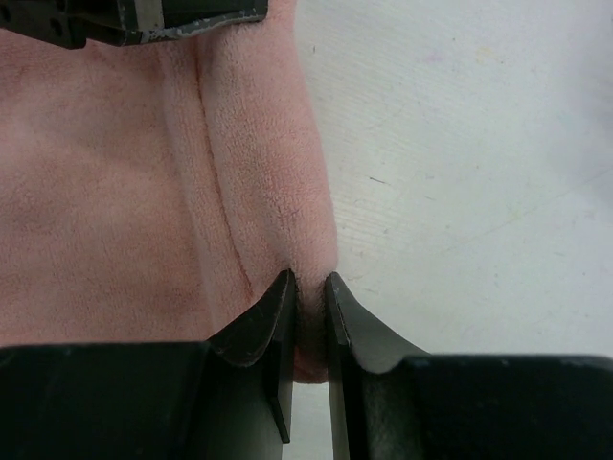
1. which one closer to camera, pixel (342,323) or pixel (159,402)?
pixel (159,402)
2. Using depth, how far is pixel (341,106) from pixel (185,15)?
around 11.2 centimeters
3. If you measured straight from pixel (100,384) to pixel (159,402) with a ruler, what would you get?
around 0.6 centimeters
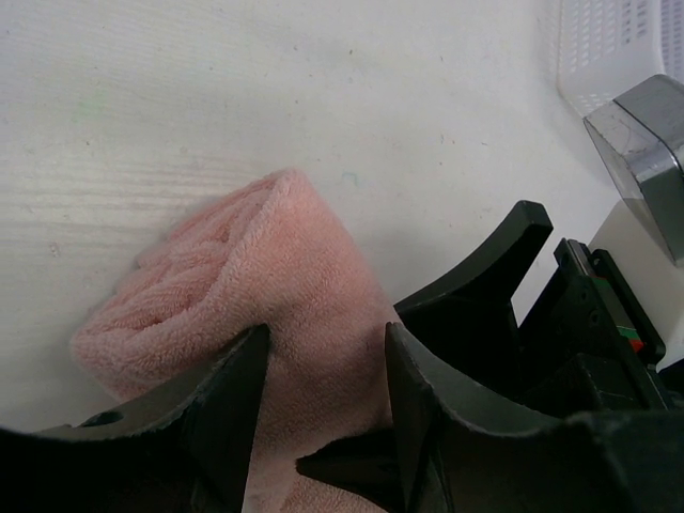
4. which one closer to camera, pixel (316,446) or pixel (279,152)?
pixel (316,446)
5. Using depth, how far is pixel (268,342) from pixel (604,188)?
around 59.1 centimeters
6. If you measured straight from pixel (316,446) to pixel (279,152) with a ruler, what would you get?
around 14.7 centimeters
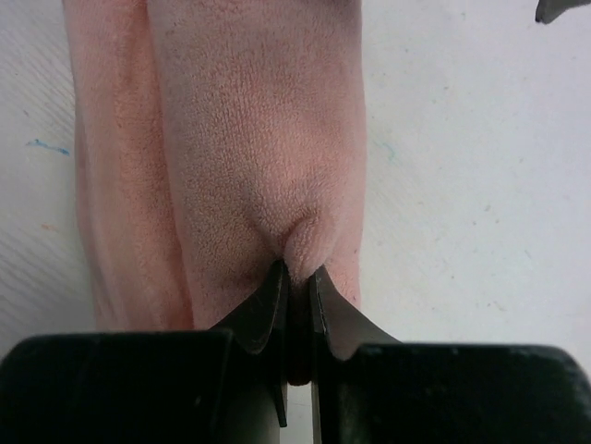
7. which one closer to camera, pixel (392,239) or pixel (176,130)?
pixel (176,130)
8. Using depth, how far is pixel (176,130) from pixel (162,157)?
around 2.6 centimeters
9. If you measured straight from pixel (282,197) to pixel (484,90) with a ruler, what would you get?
around 25.5 centimeters
